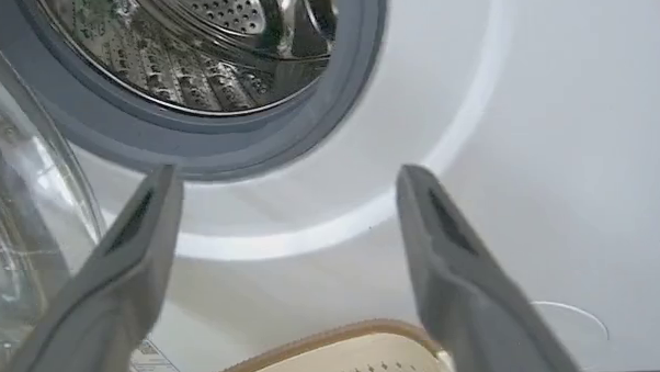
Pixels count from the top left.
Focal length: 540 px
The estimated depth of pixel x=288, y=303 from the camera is 52.4 cm.
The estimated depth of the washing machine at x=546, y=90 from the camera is 33.0 cm.
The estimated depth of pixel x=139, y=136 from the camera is 46.5 cm.
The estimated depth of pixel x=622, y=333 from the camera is 46.4 cm.
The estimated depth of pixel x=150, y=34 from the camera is 72.0 cm.
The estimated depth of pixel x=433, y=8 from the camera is 32.5 cm.
